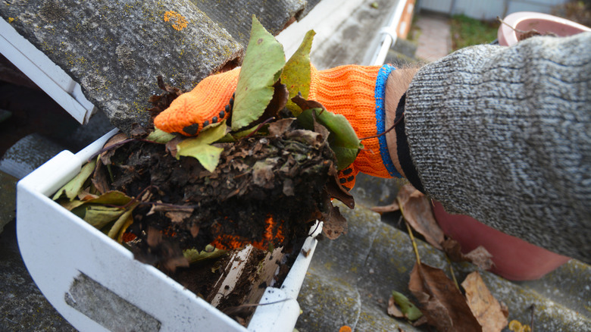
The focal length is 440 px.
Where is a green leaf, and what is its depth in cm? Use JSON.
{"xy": [256, 76], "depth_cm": 31.4}
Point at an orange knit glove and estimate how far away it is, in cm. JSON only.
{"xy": [324, 89], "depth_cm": 38.6}
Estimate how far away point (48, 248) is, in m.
0.297
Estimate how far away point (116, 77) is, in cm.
35.6
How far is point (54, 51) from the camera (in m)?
0.343
